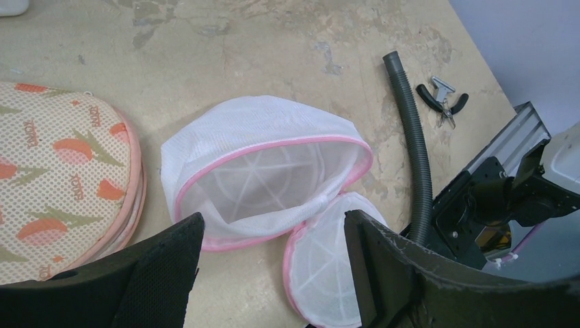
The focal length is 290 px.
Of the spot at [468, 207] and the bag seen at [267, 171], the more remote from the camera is the spot at [468, 207].
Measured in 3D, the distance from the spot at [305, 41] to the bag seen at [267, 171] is 20.2 cm.
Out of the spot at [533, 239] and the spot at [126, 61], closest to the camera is the spot at [126, 61].
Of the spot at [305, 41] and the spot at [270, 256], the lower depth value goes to the spot at [270, 256].
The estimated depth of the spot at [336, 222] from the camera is 36.0 cm.
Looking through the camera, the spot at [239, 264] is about 31.5 cm away.
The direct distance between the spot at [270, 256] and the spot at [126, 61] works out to 26.5 cm.
